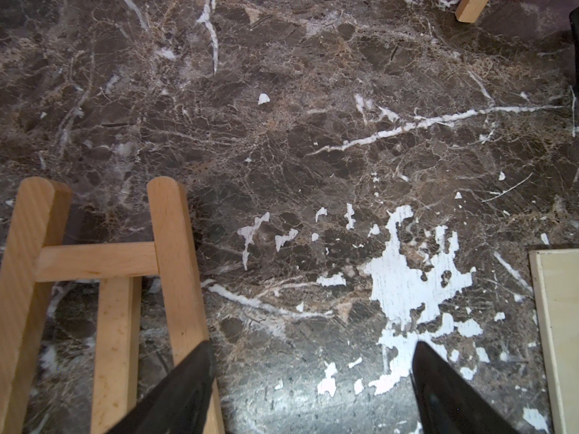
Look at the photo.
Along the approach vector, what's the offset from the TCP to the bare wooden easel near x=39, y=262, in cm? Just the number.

4.9

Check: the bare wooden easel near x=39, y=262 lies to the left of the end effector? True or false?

True.

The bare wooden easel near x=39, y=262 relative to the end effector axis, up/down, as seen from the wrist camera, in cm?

up: 0.3

